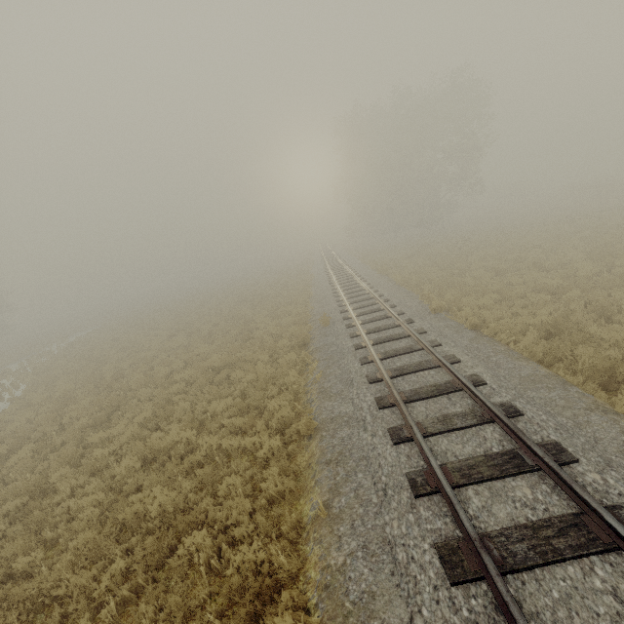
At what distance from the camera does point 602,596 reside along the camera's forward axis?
3.21 meters

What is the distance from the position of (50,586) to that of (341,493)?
5343 millimetres

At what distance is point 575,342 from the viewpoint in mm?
8211

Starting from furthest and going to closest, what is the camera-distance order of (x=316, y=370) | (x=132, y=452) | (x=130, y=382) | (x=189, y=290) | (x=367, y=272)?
(x=189, y=290)
(x=367, y=272)
(x=130, y=382)
(x=316, y=370)
(x=132, y=452)

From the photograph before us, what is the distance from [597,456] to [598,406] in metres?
1.69

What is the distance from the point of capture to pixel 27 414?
44.2 ft

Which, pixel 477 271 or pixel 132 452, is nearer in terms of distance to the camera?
pixel 132 452

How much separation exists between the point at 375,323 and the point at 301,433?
6534 millimetres

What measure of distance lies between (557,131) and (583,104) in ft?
24.6

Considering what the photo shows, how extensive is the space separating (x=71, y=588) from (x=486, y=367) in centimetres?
930

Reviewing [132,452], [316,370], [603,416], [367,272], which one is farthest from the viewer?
[367,272]

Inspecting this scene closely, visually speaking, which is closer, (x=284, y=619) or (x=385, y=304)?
(x=284, y=619)

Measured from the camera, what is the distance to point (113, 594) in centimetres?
518

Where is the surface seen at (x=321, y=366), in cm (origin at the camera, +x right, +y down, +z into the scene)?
(32, 185, 1064)

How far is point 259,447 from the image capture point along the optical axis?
288 inches

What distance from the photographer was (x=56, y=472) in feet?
29.6

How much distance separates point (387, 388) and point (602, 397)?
14.3 ft

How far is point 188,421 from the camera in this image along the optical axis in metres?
9.56

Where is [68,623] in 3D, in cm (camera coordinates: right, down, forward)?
(-376, 481, 482)

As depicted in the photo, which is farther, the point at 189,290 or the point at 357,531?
the point at 189,290
